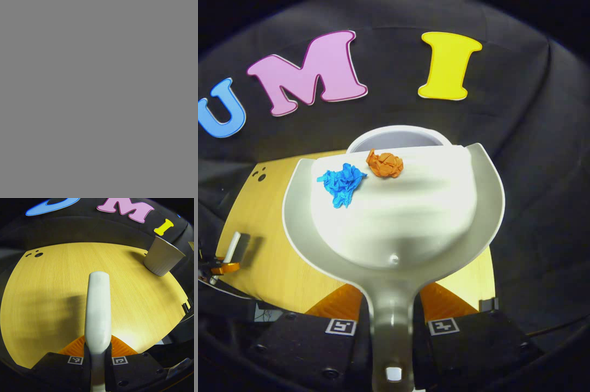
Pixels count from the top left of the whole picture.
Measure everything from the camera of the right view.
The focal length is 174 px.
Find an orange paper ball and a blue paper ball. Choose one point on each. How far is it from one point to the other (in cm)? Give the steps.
Orange paper ball: at (384, 163), depth ≈ 17.5 cm
Blue paper ball: at (341, 182), depth ≈ 17.7 cm
Offset across the image ≈ 5.0 cm
Depth offset = 17.7 − 17.5 = 0.2 cm
Distance = √(offset across the image² + depth offset²) = √(5.0² + 0.2²) = 5.0 cm
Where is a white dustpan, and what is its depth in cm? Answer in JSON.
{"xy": [395, 218], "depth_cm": 16.4}
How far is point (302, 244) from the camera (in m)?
0.127
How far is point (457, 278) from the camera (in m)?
0.245
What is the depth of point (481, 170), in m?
0.158
